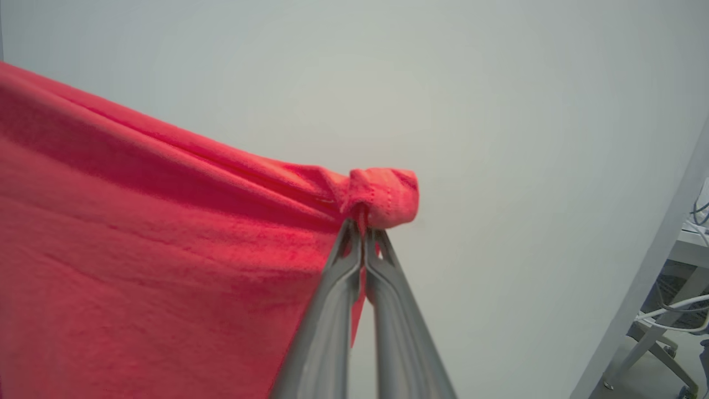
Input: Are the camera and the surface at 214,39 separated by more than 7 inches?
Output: yes
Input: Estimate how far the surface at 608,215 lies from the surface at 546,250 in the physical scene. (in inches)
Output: It's about 3 inches.
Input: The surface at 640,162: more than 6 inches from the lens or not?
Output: yes
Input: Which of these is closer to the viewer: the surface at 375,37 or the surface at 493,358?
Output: That would be the surface at 375,37.
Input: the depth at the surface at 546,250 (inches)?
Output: Around 15 inches.
